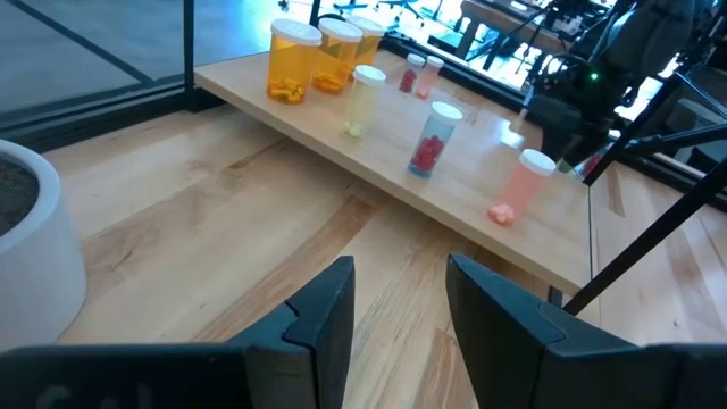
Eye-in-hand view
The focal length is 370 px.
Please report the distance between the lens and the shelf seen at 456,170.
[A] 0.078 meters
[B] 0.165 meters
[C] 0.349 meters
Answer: [C] 0.349 meters
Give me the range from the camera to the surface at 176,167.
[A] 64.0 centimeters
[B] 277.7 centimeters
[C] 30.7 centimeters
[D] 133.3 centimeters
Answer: [C] 30.7 centimeters
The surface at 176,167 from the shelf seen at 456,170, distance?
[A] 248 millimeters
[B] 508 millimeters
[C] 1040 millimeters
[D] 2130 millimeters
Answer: [A] 248 millimeters
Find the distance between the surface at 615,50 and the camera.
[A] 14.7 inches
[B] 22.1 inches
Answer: [A] 14.7 inches
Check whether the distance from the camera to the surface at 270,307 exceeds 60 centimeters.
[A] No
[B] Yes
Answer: [A] No
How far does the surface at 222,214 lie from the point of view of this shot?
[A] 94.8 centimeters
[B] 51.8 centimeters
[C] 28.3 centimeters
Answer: [C] 28.3 centimeters
